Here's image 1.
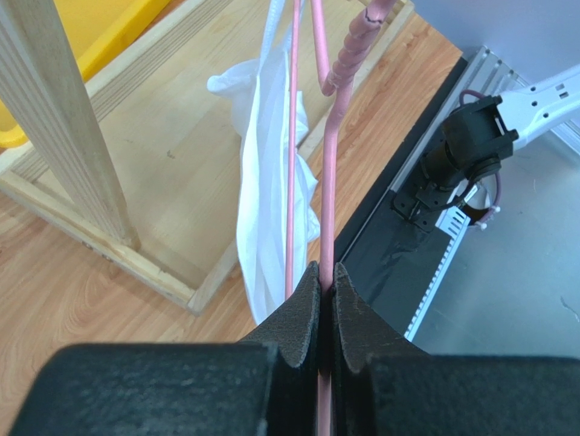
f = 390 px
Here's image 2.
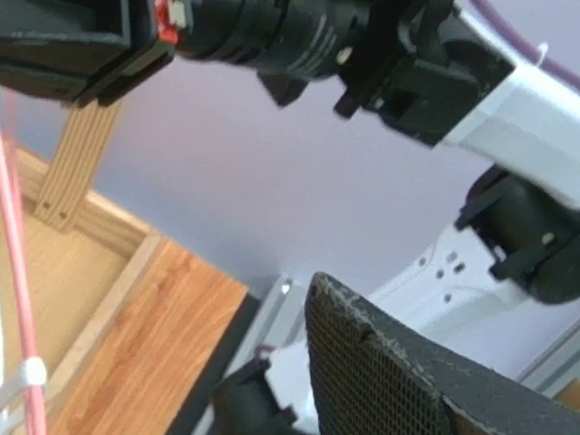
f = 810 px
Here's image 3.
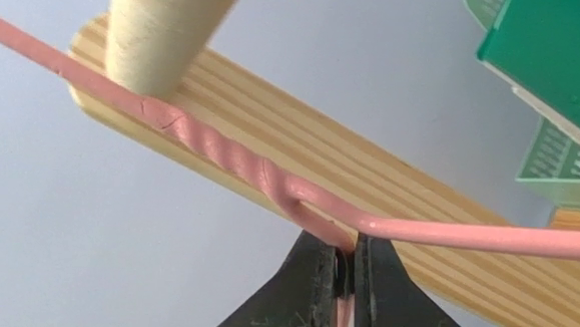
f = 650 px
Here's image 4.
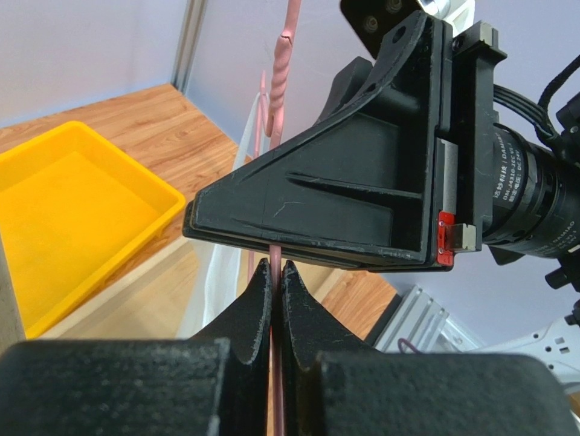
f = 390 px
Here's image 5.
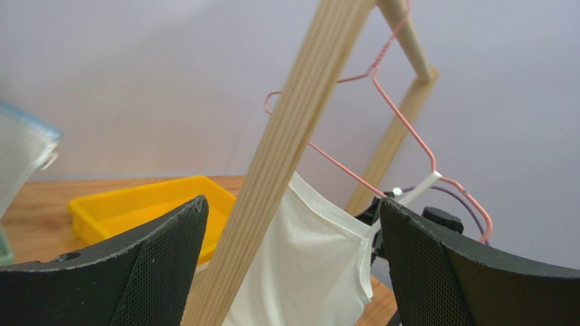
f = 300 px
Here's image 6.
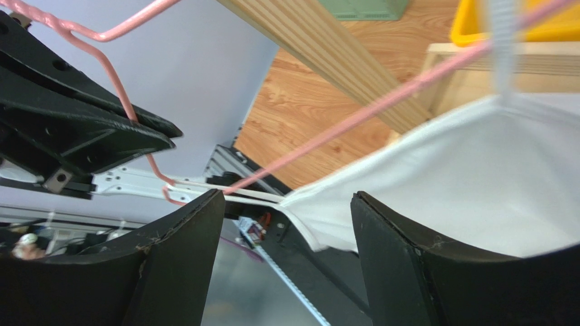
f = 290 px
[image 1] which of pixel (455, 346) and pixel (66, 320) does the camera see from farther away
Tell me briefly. It's pixel (455, 346).
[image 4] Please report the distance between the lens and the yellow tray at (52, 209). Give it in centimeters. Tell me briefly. Around 61.2 cm.
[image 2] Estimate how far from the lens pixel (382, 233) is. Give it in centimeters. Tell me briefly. Depth: 94.0 cm.
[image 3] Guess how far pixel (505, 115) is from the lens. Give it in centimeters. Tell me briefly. It's roughly 93.8 cm from the lens.
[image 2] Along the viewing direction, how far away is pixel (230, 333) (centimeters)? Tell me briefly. 90.7 cm from the camera.
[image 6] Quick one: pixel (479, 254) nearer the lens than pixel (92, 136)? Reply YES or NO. YES
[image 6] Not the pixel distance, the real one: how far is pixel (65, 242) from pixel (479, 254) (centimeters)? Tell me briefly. About 85.2 cm, straight-line.
